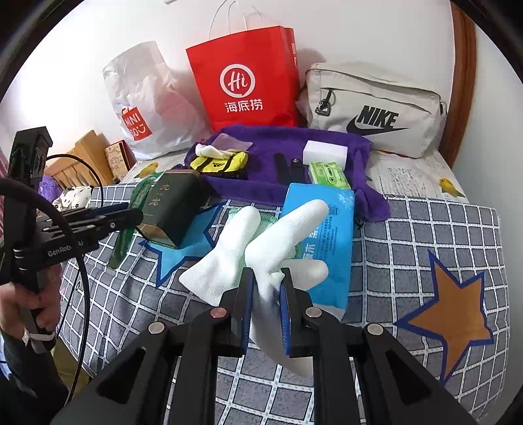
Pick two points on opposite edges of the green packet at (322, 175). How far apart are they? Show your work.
Actual span ≈ 5.7 cm
Endpoints: (309, 175), (345, 175)
Span in the image = 345 − 309 = 36 px
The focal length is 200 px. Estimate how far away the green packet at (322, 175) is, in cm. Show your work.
Depth = focal length × actual span ÷ span in the image = 200 × 5.7 ÷ 36 = 31.7 cm
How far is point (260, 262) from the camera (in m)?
0.112
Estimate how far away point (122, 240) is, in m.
0.164
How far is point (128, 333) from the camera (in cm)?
20.3
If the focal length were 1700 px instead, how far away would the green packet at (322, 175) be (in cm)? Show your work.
Depth = focal length × actual span ÷ span in the image = 1700 × 5.7 ÷ 36 = 269.2 cm
